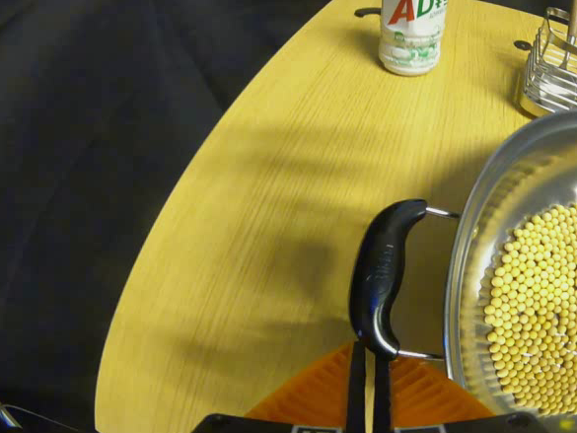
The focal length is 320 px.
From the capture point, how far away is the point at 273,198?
23.1 centimetres

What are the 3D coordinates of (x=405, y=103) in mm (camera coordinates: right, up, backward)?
(102, 117, -253)

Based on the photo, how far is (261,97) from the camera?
11.33 inches

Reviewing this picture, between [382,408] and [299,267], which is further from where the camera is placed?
[299,267]

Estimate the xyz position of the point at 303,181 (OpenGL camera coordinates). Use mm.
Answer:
(11, 29, -234)

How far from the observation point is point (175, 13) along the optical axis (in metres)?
0.50

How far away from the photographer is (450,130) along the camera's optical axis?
0.23m

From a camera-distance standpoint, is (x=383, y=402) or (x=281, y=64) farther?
(x=281, y=64)

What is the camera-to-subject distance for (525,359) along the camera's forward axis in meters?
0.14

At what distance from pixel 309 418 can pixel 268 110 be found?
0.27 m

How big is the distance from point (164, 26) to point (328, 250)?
24.46 inches

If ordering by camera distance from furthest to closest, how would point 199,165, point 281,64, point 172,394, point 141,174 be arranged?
point 141,174
point 281,64
point 199,165
point 172,394

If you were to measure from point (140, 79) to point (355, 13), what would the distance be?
0.44m

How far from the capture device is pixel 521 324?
149mm

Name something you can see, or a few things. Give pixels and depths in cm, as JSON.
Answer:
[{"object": "desk", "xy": [252, 166], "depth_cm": 24.9}]

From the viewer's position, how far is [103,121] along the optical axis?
527mm

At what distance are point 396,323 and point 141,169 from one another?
2.107 ft

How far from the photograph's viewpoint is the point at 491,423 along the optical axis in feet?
0.18
